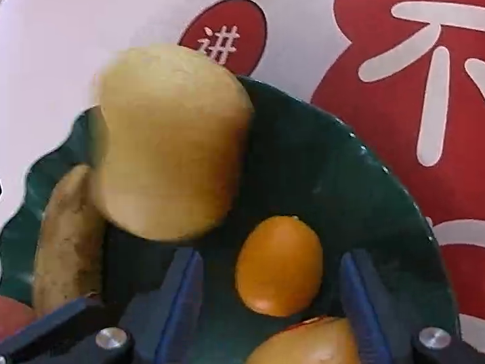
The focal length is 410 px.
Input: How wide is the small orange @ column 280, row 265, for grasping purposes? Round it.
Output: around 3 cm
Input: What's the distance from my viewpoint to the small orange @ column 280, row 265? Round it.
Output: around 14 cm
